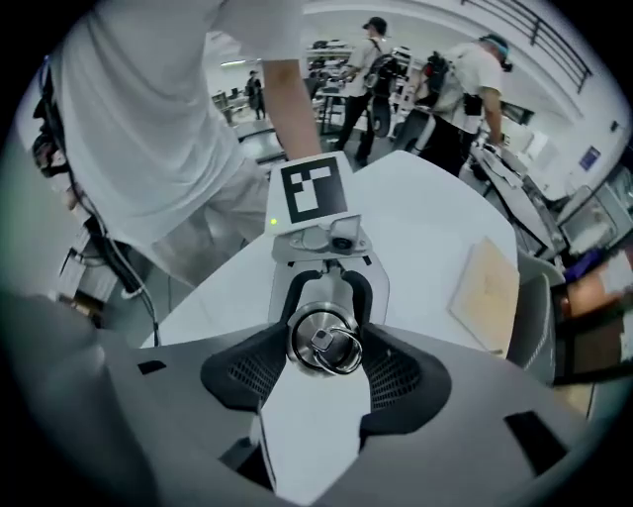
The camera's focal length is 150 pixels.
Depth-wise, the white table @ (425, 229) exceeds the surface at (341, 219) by 18.5 cm.
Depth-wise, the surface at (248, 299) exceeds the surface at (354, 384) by 6.9 cm.
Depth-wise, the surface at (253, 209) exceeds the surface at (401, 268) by 16.6 cm.
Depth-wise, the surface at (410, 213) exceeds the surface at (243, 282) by 7.8 cm.
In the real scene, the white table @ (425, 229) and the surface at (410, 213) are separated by 5.4 cm, point to point.
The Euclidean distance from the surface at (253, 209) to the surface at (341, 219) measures 39.7 cm.
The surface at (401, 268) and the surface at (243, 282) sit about 29.8 cm from each other.
